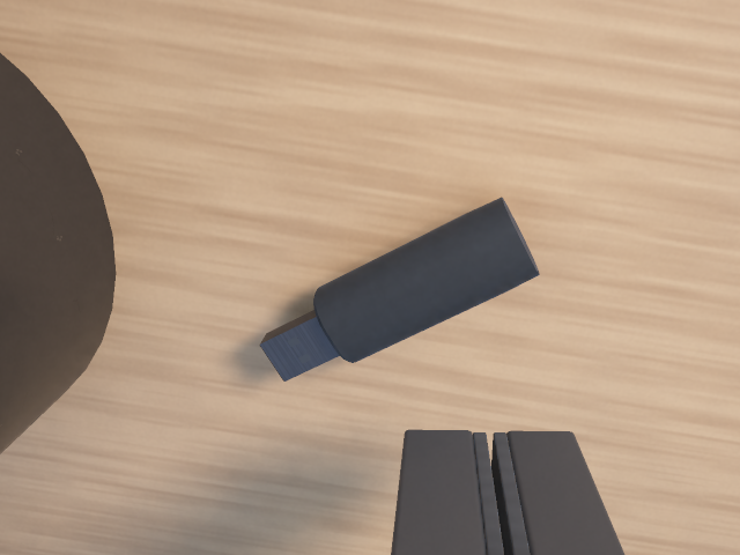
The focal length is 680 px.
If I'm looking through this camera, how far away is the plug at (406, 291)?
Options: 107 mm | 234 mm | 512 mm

107 mm

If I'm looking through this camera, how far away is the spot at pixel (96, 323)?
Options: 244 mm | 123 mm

123 mm

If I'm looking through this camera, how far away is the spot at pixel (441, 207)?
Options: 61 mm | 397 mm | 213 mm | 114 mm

114 mm

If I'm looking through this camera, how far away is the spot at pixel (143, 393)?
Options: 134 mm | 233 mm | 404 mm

134 mm

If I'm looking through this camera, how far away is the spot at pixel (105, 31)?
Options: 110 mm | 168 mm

110 mm

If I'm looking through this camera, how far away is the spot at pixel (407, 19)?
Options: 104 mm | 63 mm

104 mm

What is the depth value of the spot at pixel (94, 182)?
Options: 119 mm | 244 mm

119 mm

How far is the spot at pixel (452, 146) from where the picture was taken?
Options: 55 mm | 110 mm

110 mm

